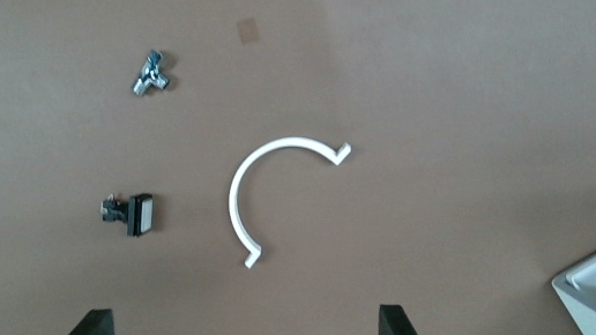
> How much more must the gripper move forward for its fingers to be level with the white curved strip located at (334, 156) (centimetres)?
38.6 cm
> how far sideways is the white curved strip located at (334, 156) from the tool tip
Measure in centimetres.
Right 7.9 cm
